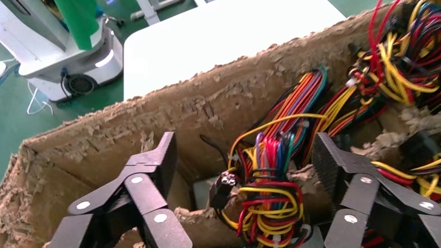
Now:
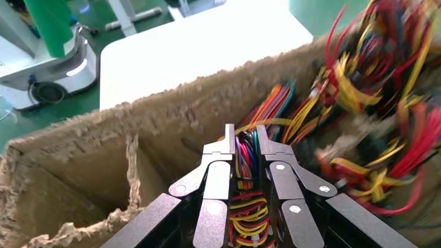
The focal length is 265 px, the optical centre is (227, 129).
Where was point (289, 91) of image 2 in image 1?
[321, 80]
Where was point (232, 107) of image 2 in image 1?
[254, 99]
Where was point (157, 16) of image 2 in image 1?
[180, 3]
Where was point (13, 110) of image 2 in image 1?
[48, 102]
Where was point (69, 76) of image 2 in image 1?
[98, 67]
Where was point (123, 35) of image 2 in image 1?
[147, 24]
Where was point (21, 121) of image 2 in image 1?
[56, 112]
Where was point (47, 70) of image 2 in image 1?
[77, 62]
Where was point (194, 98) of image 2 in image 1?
[211, 90]
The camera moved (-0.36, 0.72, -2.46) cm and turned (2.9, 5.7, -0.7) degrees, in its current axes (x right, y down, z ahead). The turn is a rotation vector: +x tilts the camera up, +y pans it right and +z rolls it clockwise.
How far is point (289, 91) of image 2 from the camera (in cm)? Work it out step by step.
In image 1: (321, 80)
Lens distortion: small
With the camera's turn undone = (321, 80) rotated by (-2.9, -5.7, 0.7) degrees = (292, 96)
Shift in y = 96 − 91 = 5 px, too small to triangulate
Depth by eye ≈ 23.3 cm
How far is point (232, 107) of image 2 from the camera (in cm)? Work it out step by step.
In image 1: (254, 99)
Lens distortion: small
With the camera's turn undone = (254, 99) rotated by (-2.9, -5.7, 0.7) degrees = (228, 113)
Shift in y = 113 − 107 = 6 px, too small to triangulate
Depth by eye ≈ 25.3 cm
